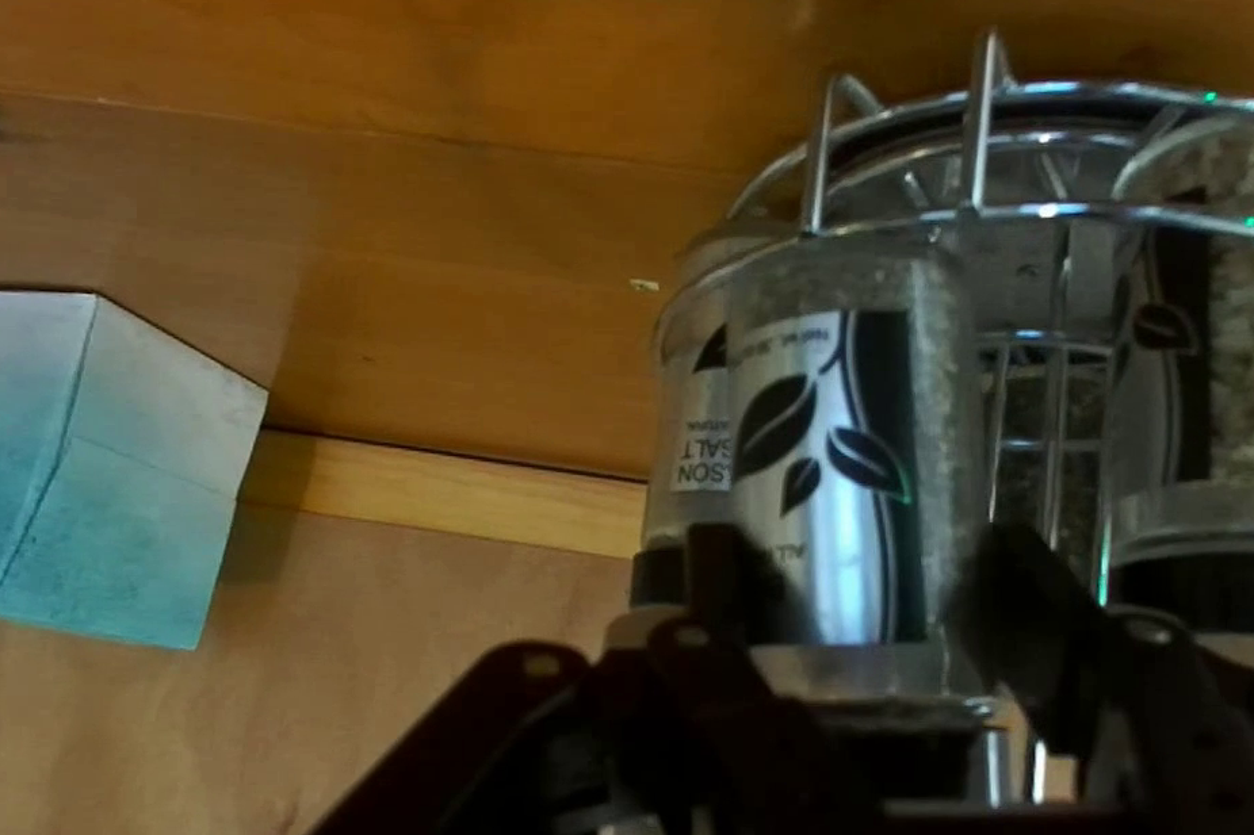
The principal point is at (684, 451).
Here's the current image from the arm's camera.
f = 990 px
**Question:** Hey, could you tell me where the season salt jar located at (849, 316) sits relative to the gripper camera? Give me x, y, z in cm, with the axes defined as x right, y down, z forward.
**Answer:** (2.6, -2.2, 15.7)

